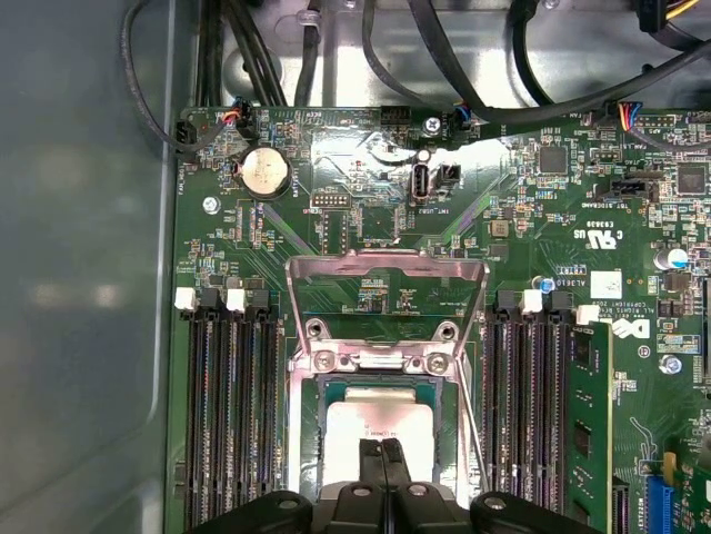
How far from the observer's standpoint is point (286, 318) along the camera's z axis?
187mm

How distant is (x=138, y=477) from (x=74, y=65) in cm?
14.7

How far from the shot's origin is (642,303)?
0.183 m

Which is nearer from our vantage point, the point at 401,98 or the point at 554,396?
the point at 554,396

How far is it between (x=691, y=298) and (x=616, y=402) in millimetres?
53

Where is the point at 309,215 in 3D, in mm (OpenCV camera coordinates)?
(-20, -24, 189)

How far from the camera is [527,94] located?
20.0cm

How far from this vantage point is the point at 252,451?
0.184 metres

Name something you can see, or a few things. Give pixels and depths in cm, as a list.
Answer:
- cpu cover [389,273]: 18.6 cm

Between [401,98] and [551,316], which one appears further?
[401,98]

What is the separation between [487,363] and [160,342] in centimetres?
13.7

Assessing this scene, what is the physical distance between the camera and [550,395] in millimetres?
180

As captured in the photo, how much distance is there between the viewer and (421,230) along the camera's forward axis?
0.187m

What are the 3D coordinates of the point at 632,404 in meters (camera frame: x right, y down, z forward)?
(0.116, 0.055, 0.181)

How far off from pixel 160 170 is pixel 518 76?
0.165 meters

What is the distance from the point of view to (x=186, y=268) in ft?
0.623

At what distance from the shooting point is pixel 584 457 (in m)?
0.163
